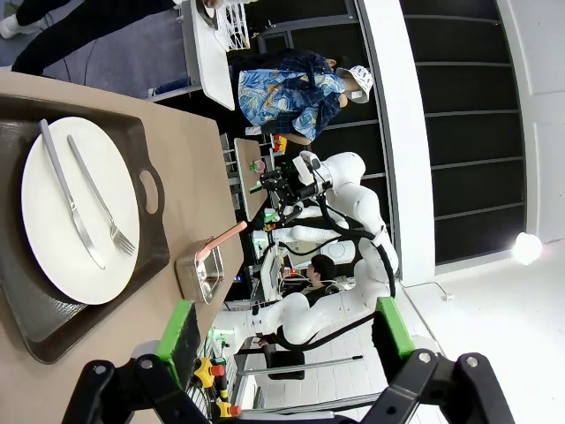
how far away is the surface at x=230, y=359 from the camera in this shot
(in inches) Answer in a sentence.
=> In this image, the depth of the surface at x=230, y=359 is roughly 51.1 inches.
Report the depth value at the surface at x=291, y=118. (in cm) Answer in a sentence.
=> Seen from the camera, the surface at x=291, y=118 lies at a depth of 196.2 centimetres.
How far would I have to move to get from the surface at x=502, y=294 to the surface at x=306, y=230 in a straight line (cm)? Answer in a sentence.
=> The distance of the surface at x=502, y=294 from the surface at x=306, y=230 is about 363.4 centimetres.
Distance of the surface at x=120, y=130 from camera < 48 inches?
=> Yes
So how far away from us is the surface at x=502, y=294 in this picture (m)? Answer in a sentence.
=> The surface at x=502, y=294 appears at a camera distance of 3.869 metres.
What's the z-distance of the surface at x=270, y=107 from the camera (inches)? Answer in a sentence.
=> Measured from the camera, the surface at x=270, y=107 is 76.0 inches away.
